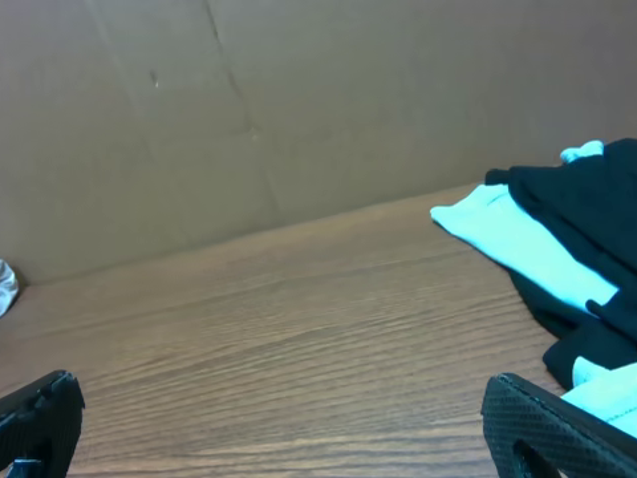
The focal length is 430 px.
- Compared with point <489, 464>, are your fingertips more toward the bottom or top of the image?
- top
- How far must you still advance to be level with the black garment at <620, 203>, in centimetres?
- 31.0 cm
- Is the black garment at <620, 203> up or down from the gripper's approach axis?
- down
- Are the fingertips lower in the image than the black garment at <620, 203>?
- yes
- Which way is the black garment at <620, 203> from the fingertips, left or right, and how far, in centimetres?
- right: 31.8 cm
